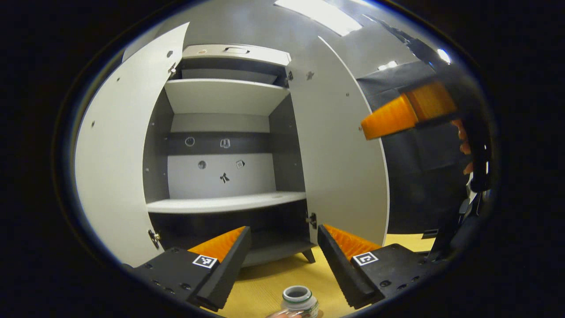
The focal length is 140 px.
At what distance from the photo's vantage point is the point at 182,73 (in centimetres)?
40.1

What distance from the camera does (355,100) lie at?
253 mm

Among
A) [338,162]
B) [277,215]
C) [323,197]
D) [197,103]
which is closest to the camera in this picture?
[338,162]

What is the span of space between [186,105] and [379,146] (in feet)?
2.284

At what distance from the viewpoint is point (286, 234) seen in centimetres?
51.5

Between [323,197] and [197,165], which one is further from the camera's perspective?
[197,165]

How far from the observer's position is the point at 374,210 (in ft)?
0.726

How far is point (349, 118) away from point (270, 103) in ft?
1.407

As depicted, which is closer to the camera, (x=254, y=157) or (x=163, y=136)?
(x=163, y=136)

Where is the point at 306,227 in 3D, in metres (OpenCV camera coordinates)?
(0.083, 0.254, 0.423)

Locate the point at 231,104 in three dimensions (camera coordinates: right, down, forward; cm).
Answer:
(-22.3, -28.3, 55.8)

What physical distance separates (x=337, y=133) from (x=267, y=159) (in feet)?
1.404

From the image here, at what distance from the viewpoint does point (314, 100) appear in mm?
373

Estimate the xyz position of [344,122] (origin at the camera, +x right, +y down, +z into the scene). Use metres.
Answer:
(0.143, -0.098, 0.288)

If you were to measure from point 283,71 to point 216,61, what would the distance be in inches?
12.32

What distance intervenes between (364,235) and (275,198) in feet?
0.872

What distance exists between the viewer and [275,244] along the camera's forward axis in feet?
1.420

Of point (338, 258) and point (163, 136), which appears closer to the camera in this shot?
point (338, 258)

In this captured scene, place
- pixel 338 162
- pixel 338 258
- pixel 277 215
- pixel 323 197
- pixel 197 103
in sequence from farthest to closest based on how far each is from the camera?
pixel 277 215 > pixel 197 103 > pixel 323 197 > pixel 338 162 > pixel 338 258

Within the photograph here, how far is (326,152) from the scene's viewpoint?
13.66 inches

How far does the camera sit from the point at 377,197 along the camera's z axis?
0.220 metres

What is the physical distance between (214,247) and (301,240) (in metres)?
0.450

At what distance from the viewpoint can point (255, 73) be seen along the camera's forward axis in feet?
1.796
